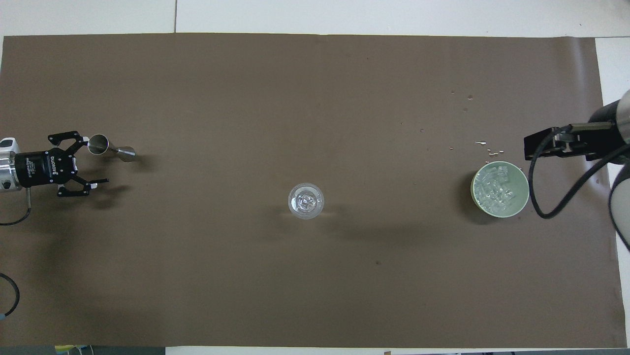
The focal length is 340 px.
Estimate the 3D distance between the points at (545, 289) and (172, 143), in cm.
99.8
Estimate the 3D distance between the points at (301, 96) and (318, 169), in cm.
19.7
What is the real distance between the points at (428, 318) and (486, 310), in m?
0.142
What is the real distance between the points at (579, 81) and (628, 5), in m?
0.271
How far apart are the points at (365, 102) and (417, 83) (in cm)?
14.5
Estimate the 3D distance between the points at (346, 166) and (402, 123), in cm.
18.7
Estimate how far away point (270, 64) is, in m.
0.890
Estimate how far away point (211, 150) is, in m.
0.872
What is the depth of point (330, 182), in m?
0.854
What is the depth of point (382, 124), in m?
0.875
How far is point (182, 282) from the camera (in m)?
0.825
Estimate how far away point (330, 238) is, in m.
0.841
